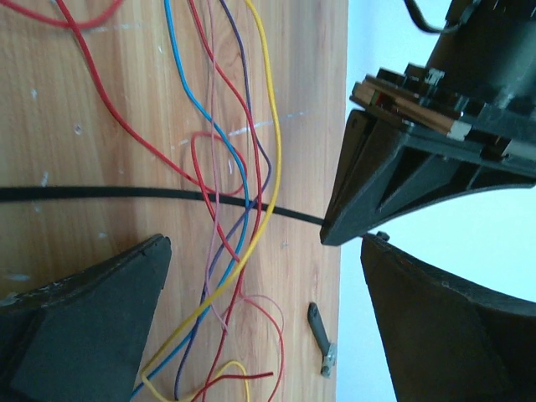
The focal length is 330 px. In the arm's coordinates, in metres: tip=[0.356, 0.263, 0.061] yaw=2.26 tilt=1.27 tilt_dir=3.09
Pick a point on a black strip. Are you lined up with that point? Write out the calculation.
Black strip: pixel (149, 193)
Where the gripper would land if lowered straight down: (179, 234)
Gap right in the picture ~ -0.021 m
Gap up in the picture ~ 0.022 m
Picture right, in the arm's axes = (cos(yaw), sin(yaw)) = (cos(2.26), sin(2.26)) = (-0.636, 0.772)
Picture up, in the arm's axes = (-sin(yaw), cos(yaw)) = (-0.772, -0.636)
Move = gap right * picture right + gap up * picture up = -0.021 * (-0.636, 0.772) + 0.022 * (-0.772, -0.636) = (-0.004, -0.030) m
New position = tip + move = (0.356, 0.263) + (-0.004, -0.030) = (0.352, 0.233) m
Distance to move = sqrt((-0.004)**2 + (-0.030)**2) = 0.030 m
Lined up (within 0.02 m)? 0.030 >= 0.02, so no
